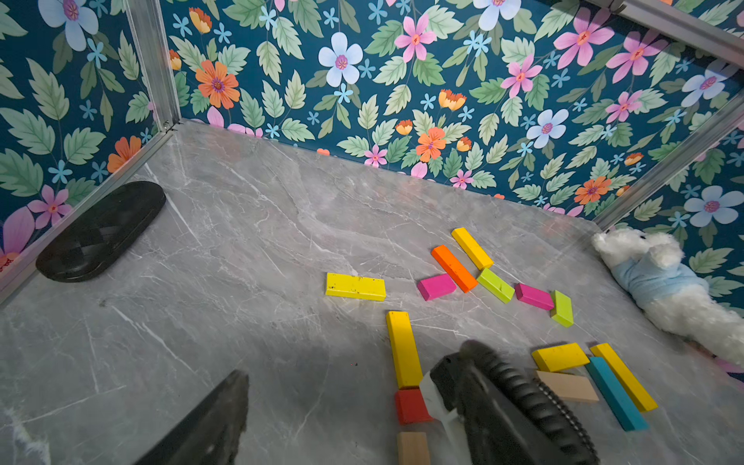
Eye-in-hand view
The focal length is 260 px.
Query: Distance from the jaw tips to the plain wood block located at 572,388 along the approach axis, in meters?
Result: 0.173m
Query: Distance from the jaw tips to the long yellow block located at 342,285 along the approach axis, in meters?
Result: 0.242m
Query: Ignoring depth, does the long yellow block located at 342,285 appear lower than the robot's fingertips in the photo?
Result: No
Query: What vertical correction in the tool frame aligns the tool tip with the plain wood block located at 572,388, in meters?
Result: 0.260m down
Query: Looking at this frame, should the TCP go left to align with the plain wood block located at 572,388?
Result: No
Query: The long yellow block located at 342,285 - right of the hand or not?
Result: No
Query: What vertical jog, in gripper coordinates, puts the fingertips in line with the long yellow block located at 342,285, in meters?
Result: 0.144m down
